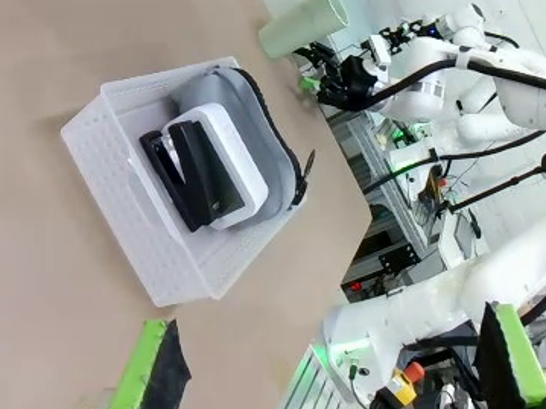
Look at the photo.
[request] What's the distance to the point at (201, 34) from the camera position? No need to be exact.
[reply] Around 82 cm.
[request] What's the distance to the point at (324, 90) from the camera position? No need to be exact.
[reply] Around 106 cm.
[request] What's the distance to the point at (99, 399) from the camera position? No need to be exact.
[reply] Around 40 cm.
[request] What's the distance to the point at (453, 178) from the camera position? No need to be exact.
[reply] Around 263 cm.
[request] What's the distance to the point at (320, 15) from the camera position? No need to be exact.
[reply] Around 93 cm.
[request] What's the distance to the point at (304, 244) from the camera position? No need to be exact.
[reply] Around 84 cm.
